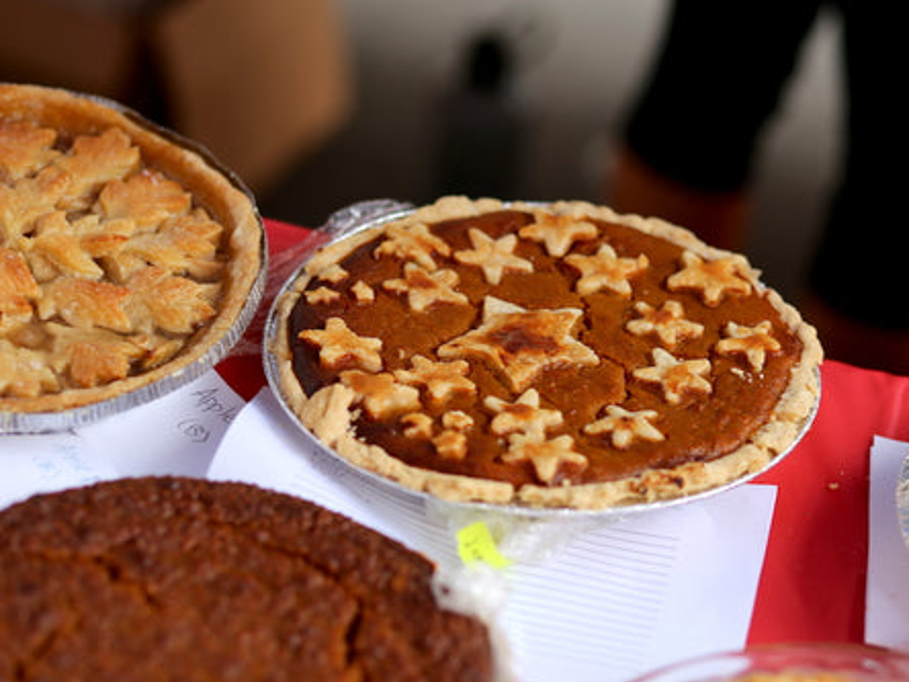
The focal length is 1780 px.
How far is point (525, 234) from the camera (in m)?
0.853
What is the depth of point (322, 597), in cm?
64.3
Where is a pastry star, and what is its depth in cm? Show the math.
Location: (521, 341)
Opposite edges: (443, 345), (596, 355)
Size in the image = sqrt((596 - 443)^2 + (355 - 345)^2) = 153 px
Actual size ≈ 6.7 cm
Distance = focal length * actual size / size in the image = 1780 * 6.7 / 153 = 77.9 cm
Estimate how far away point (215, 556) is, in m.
0.653
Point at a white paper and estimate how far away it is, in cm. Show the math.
Location: (574, 570)
Opposite edges: (213, 459), (746, 619)
Size in the image = sqrt((746 - 213)^2 + (619 - 459)^2) = 556 px
Actual size ≈ 22.5 cm
Distance = focal length * actual size / size in the image = 1780 * 22.5 / 556 = 72.0 cm
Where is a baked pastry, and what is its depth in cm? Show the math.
Location: (543, 357)
Opposite edges: (273, 332), (813, 377)
Size in the image = sqrt((813 - 273)^2 + (377 - 332)^2) = 542 px
Actual size ≈ 23.6 cm
Distance = focal length * actual size / size in the image = 1780 * 23.6 / 542 = 77.5 cm
